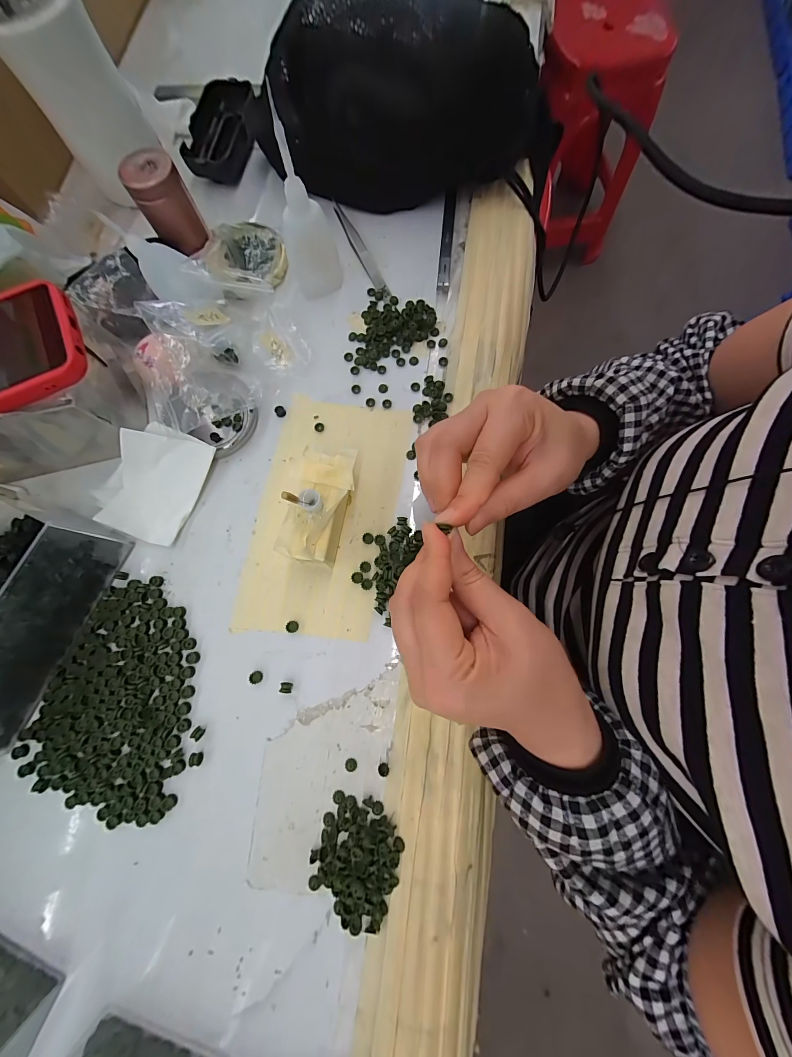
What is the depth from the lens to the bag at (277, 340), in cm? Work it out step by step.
Opposite edges: (264, 310), (299, 370)
True size parallel to the image plane ≈ 6.3 cm
Size in the image = sqrt((299 - 264)^2 + (370 - 310)^2) = 69 px
Focal length ≈ 340 px
Distance = focal length * true size / size in the image = 340 * 6.3 / 69 = 31.0 cm
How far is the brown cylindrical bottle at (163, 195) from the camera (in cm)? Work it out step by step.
Opposite edges: (131, 153), (197, 253)
True size parallel to the image plane ≈ 10.7 cm
Size in the image = sqrt((197 - 131)^2 + (253 - 153)^2) = 120 px
Distance = focal length * true size / size in the image = 340 * 10.7 / 120 = 30.3 cm
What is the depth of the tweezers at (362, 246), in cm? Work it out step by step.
Opposite edges: (334, 202), (385, 294)
True size parallel to the image plane ≈ 10.0 cm
Size in the image = sqrt((385 - 334)^2 + (294 - 202)^2) = 105 px
Distance = focal length * true size / size in the image = 340 * 10.0 / 105 = 32.4 cm
